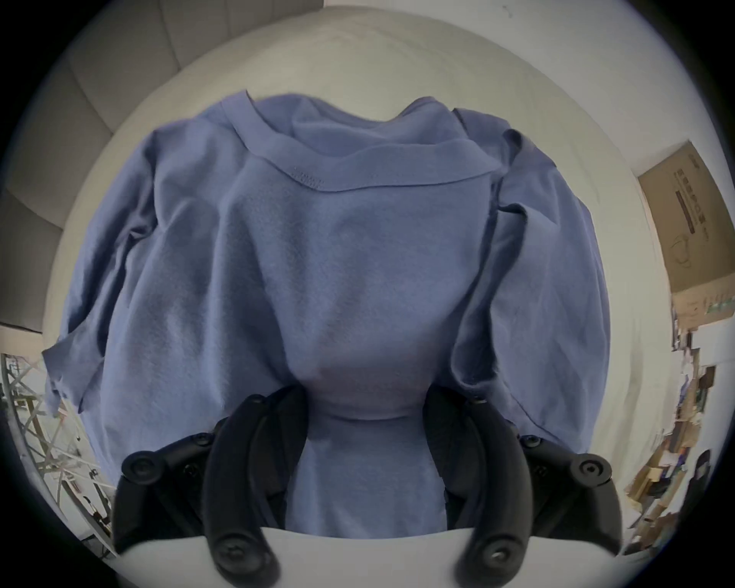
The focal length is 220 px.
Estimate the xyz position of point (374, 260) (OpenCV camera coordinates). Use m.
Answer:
(0.003, -0.015, 0.094)

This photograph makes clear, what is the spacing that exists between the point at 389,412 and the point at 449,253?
8.6 centimetres

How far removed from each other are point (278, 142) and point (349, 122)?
48mm

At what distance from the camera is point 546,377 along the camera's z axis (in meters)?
0.099

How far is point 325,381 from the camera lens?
0.096 meters

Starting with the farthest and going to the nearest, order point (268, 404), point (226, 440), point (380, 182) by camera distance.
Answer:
point (380, 182) > point (268, 404) > point (226, 440)

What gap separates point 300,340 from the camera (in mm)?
93

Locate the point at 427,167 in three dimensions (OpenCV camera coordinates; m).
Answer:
(0.031, -0.067, 0.099)

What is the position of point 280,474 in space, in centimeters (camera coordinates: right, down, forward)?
(-3.8, 7.7, 6.8)

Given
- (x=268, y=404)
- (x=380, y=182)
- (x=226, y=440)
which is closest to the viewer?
(x=226, y=440)

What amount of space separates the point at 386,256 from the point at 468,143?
8.8 centimetres

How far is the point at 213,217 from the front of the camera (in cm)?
10.0

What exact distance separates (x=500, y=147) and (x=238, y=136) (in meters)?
0.185

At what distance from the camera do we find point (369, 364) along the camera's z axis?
93mm

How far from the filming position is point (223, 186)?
99 mm

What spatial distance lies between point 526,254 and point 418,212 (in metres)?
0.061

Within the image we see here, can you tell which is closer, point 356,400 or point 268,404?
point 268,404

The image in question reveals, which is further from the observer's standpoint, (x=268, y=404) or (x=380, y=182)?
(x=380, y=182)

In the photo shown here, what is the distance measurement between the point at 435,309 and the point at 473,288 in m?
0.026

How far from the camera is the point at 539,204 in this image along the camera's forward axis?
0.113m

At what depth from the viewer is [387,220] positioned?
0.310ft

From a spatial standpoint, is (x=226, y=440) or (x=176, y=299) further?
(x=176, y=299)

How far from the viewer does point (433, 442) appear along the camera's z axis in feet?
0.300
